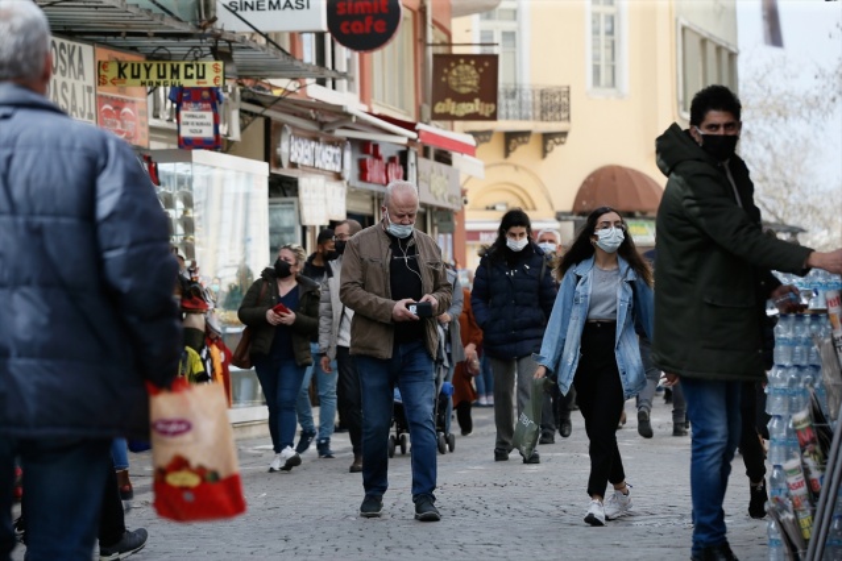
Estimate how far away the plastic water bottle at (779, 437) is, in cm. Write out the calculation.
Endpoints: (778, 416), (777, 464)
Real size ≈ 19.2 cm
Apparent size = √((778 - 777)² + (464 - 416)²) = 48 px
Focal length ≈ 1960 px
Depth = focal length · real size / apparent size = 1960 · 19.2 / 48 = 784.0 cm
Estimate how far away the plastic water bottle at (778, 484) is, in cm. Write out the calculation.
Endpoints: (778, 464), (779, 498)
Real size ≈ 13.3 cm
Apparent size = √((779 - 778)² + (498 - 464)²) = 34 px
Depth = focal length · real size / apparent size = 1960 · 13.3 / 34 = 766.7 cm
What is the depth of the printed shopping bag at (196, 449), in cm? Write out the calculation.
Endpoints: (182, 376), (194, 522)
Real size ≈ 39.1 cm
Apparent size = √((194 - 182)² + (522 - 376)²) = 146 px
Depth = focal length · real size / apparent size = 1960 · 39.1 / 146 = 524.9 cm
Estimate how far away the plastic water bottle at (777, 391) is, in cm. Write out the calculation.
Endpoints: (777, 366), (776, 415)
Real size ≈ 19.2 cm
Apparent size = √((777 - 776)² + (415 - 366)²) = 49 px
Depth = focal length · real size / apparent size = 1960 · 19.2 / 49 = 768.0 cm
